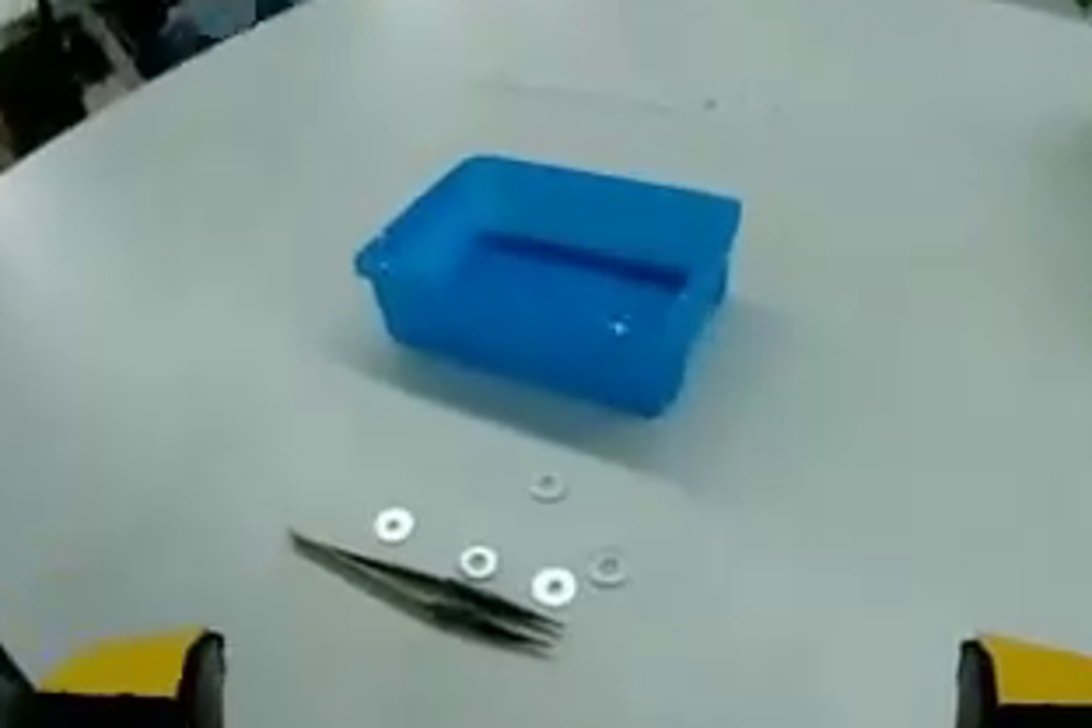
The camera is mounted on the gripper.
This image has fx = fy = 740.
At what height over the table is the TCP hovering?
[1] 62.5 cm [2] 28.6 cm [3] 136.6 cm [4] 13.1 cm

[4]

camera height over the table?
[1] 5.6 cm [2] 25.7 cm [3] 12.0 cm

[2]

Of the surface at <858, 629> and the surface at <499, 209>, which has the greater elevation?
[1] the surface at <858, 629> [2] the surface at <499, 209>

[2]

